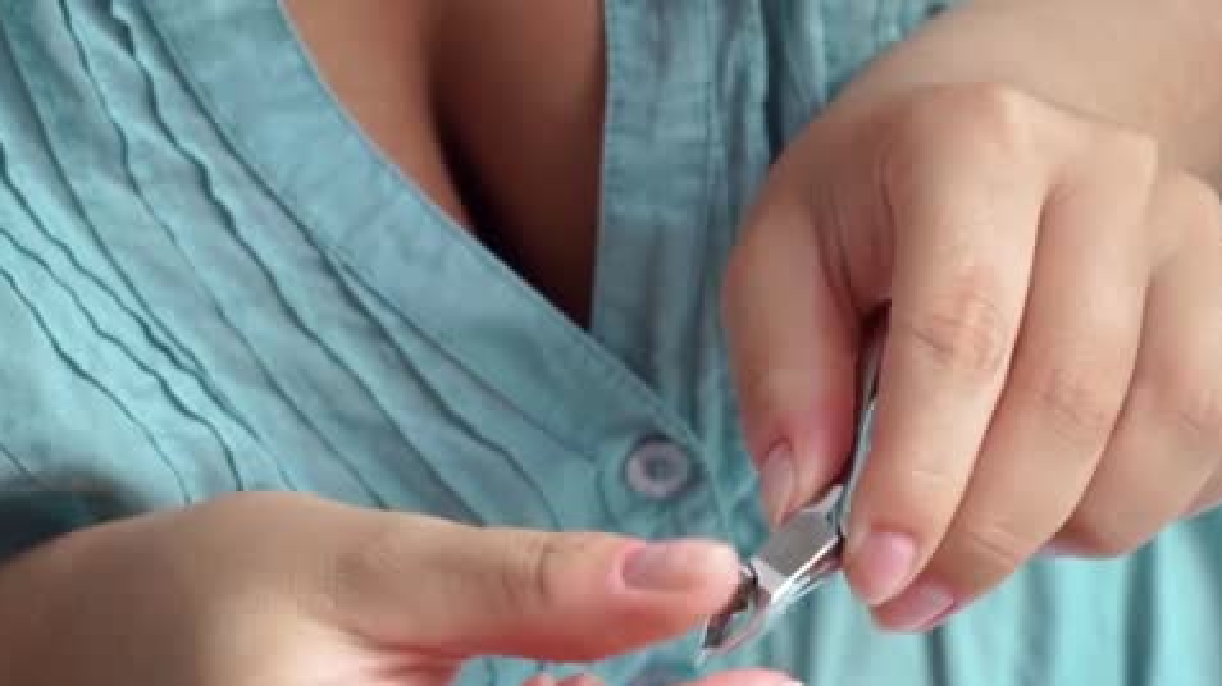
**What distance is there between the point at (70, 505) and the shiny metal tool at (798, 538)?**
116 millimeters

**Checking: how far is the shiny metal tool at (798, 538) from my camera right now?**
325 millimeters

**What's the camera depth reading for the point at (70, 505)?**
359 millimeters

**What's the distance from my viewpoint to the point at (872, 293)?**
354 millimeters

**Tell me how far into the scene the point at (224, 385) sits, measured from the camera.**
377 millimeters

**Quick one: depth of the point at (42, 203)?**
369 millimeters

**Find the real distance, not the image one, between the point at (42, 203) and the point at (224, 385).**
40 millimeters

